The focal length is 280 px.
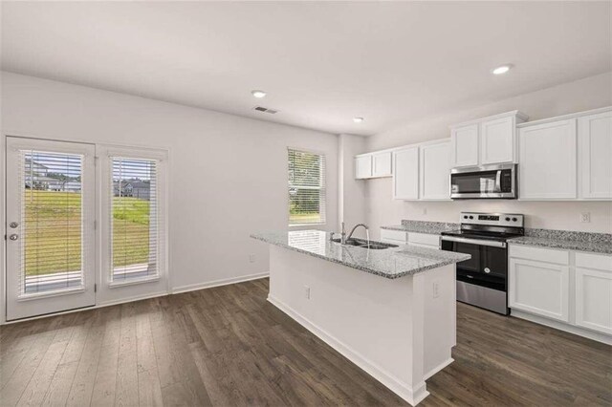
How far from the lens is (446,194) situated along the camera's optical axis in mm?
4191

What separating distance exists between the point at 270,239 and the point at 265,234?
41cm

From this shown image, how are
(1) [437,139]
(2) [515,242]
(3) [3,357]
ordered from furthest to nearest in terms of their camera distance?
(1) [437,139] → (2) [515,242] → (3) [3,357]

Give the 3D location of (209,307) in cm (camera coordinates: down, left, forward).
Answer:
(133, 123, 352)

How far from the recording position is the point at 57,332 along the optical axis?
9.37ft

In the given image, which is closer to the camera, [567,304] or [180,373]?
[180,373]

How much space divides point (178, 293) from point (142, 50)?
312cm

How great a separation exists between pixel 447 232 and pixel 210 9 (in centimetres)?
373

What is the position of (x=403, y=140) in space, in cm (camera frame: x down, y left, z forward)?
(-118, -183, 519)

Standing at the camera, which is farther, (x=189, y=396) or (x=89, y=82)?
(x=89, y=82)

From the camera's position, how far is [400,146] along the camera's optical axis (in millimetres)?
5160

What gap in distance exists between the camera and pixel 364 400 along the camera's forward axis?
188 cm

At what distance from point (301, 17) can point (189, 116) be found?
267cm

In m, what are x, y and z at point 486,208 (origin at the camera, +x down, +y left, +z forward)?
(0.08, -2.59, 3.95)

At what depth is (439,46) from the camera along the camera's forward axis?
2.50 meters

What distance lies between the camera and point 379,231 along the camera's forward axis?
18.8 feet

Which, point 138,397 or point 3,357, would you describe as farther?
point 3,357

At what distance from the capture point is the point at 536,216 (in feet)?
11.5

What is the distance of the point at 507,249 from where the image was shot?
319cm

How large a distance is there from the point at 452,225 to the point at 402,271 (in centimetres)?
320

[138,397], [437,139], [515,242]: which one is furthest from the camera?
[437,139]

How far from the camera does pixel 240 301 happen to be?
12.2 ft

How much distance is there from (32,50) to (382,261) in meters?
3.71
